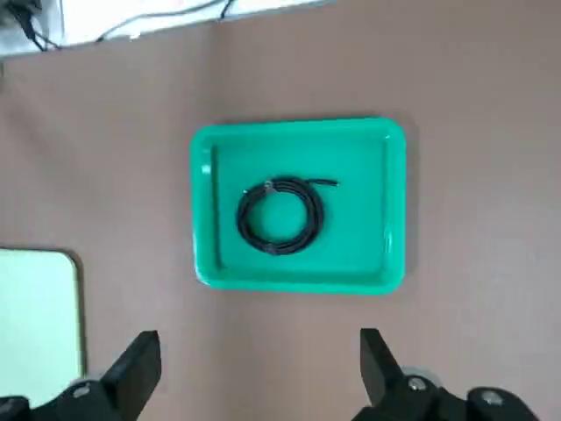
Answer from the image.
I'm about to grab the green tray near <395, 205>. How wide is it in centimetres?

About 34.0 centimeters.

